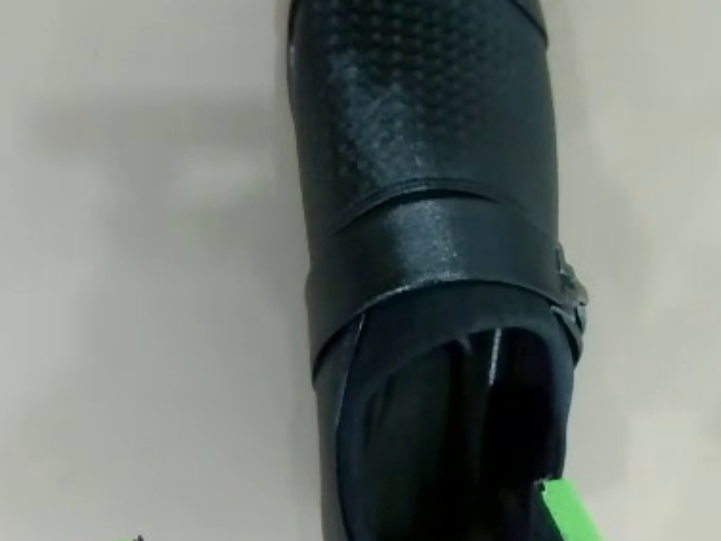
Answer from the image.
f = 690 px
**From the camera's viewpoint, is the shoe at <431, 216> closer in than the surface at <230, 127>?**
yes

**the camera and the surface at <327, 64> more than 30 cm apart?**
no

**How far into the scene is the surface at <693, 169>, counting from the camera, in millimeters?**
Measured from the camera, the surface at <693, 169> is 267 mm away.

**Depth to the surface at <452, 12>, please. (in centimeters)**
The camera is separated from the surface at <452, 12> by 19.3 cm.

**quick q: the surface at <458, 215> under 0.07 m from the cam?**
no

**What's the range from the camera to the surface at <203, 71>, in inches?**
From where the picture was taken, the surface at <203, 71> is about 8.8 in away.

